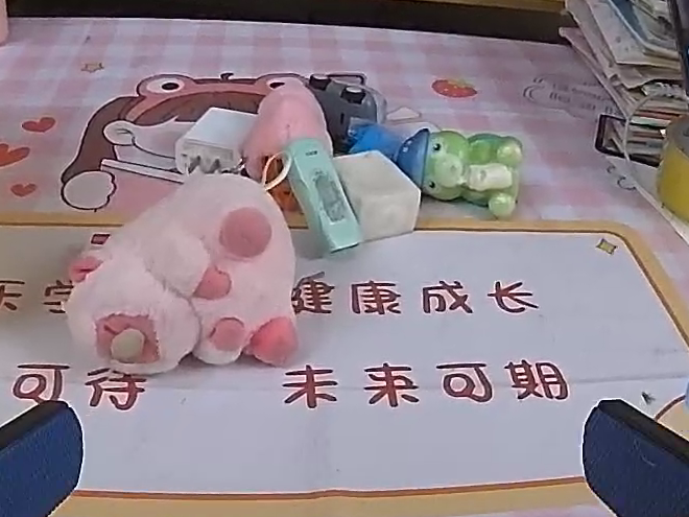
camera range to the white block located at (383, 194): 44 cm
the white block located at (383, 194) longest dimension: 6 cm
